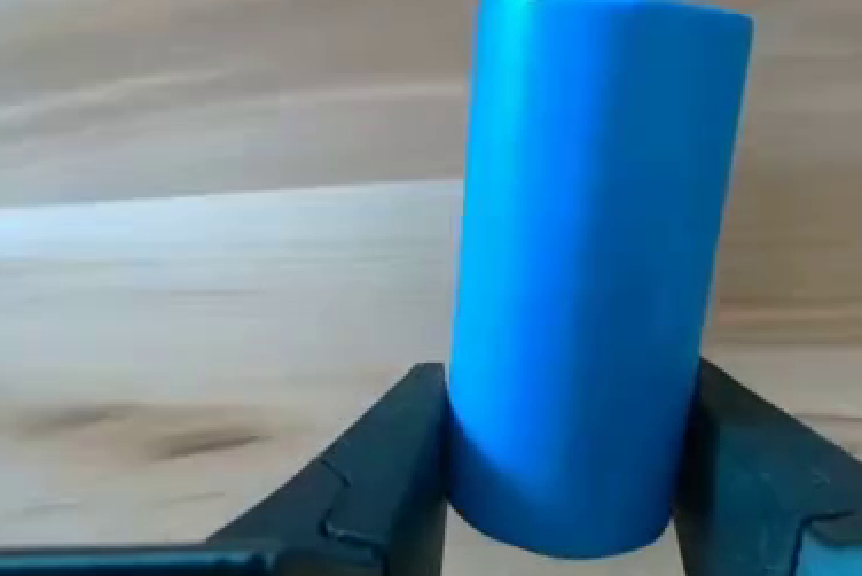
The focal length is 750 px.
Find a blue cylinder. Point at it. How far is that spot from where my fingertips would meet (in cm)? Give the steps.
Where the fingertips would meet: pixel (547, 392), depth ≈ 10.9 cm
Blue cylinder: pixel (608, 69), depth ≈ 7.2 cm
Ahead = object depth - fingertip depth = 7.2 - 10.9 = -3.7 cm
Right of the fingertips ≈ 0.2 cm
Down from the fingertips ≈ -3.7 cm
Total distance = √(ahead² + right² + down²) = √((-3.7)² + 0.2² + (-3.7)²) = 5.2 cm
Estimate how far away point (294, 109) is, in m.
0.129
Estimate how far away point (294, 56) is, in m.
0.126
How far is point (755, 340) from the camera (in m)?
0.123
